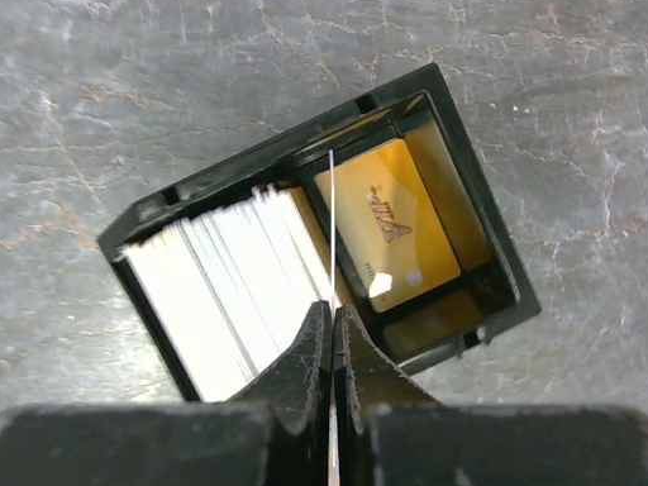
relative depth the spot at column 100, row 134 wrt the spot at column 195, row 444 (m) = 0.249
nearer the camera, the spot at column 466, row 199 or the spot at column 114, row 163 = spot at column 466, row 199
the spot at column 498, row 99 depth (from camera) (m) = 0.287
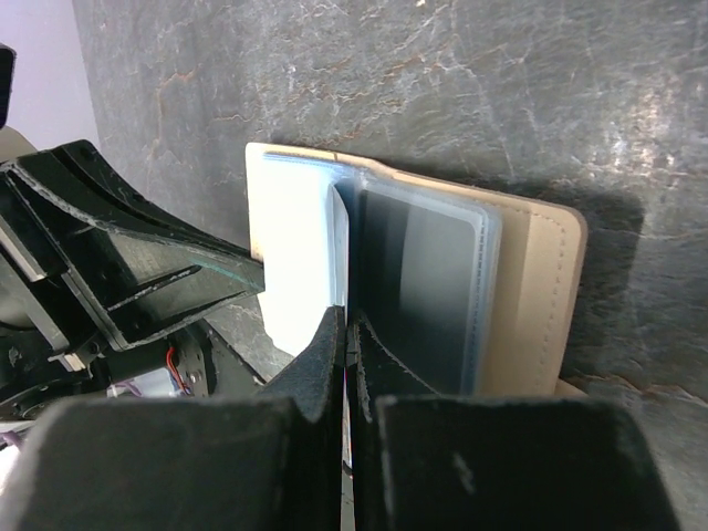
relative depth the spot at column 217, row 218 wrt the spot at column 531, row 55 (m) = 0.179
nearer the camera, the spot at column 108, row 151 or the spot at column 344, row 96 = spot at column 344, row 96
the spot at column 378, row 166 depth (from camera) (m) = 0.148
